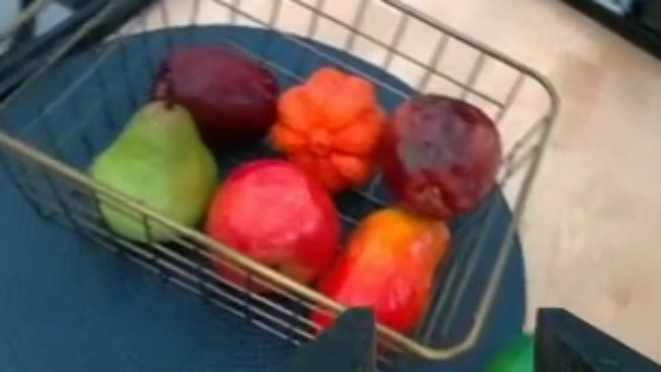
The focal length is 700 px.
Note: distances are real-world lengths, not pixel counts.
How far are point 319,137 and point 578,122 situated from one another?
0.902ft

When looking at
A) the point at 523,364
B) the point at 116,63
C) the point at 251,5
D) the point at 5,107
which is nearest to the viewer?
the point at 523,364

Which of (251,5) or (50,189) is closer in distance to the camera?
(50,189)

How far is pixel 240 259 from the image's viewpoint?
32.2 cm

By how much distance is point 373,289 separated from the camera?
402 mm

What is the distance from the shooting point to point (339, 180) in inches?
18.39

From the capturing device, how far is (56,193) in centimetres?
45.3

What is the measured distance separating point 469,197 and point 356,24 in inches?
9.78

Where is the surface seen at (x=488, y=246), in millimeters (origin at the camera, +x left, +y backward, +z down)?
(-118, -504, 45)

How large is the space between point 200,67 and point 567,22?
40.2cm

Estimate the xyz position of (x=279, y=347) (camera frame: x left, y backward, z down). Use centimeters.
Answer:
(3.1, -42.7, 10.0)

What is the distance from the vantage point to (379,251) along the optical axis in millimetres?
415

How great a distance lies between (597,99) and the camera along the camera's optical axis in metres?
0.630

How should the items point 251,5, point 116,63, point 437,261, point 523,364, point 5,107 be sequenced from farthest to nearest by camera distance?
1. point 251,5
2. point 116,63
3. point 5,107
4. point 437,261
5. point 523,364

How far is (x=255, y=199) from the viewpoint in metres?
0.399

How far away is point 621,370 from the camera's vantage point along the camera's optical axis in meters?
0.077

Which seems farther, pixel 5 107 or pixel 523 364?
pixel 5 107

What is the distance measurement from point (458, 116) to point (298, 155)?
0.110 meters

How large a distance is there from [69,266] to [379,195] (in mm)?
211

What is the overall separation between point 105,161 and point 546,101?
0.385 m

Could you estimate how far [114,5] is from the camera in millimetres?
539

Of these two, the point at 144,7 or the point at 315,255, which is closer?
the point at 315,255

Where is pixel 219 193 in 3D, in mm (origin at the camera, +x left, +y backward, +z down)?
(64, -416, 5)
